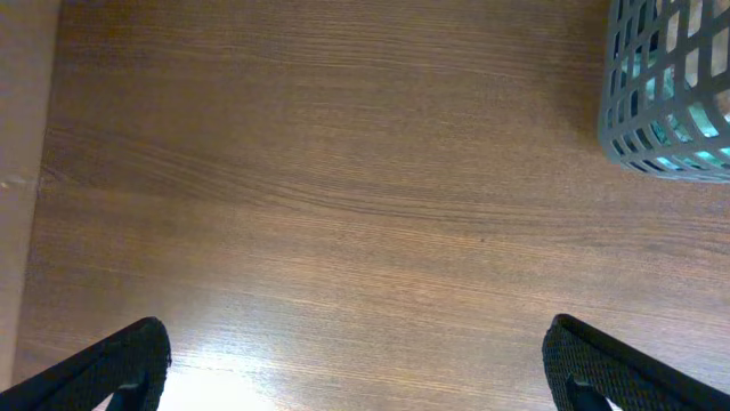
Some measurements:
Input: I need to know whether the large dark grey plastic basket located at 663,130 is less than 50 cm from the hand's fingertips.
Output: yes
